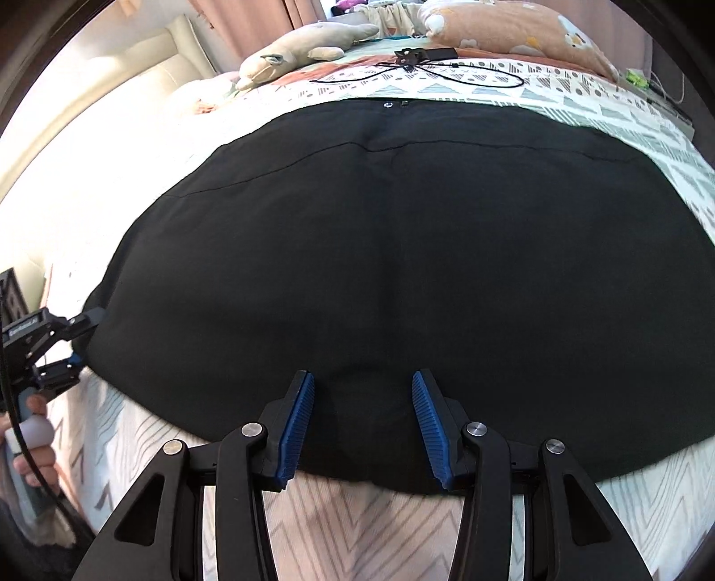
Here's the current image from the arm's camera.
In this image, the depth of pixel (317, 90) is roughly 0.443 m.
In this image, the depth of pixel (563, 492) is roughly 0.043 m.
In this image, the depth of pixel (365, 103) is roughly 0.270 m.
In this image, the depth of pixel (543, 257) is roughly 0.125 m.
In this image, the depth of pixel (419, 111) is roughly 0.242 m.
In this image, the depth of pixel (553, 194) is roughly 0.144 m.
